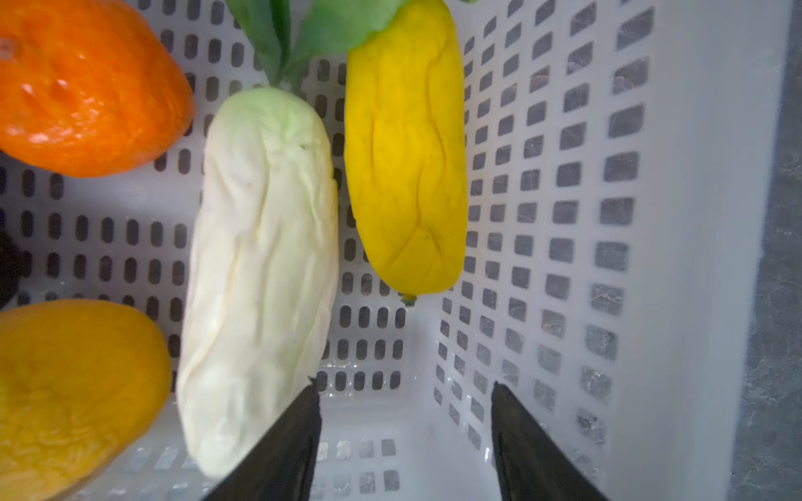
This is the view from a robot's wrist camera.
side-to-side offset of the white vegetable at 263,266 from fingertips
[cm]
4.8 cm to the left.

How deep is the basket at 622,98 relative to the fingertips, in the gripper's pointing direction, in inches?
0.7 in.

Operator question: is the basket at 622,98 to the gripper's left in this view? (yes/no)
No.

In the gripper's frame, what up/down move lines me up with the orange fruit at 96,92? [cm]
8.6 cm up.

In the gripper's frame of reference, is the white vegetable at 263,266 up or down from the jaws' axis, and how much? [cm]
3.6 cm up.

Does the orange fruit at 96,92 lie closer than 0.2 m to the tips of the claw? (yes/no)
Yes.

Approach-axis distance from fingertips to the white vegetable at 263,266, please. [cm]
2.3 cm.

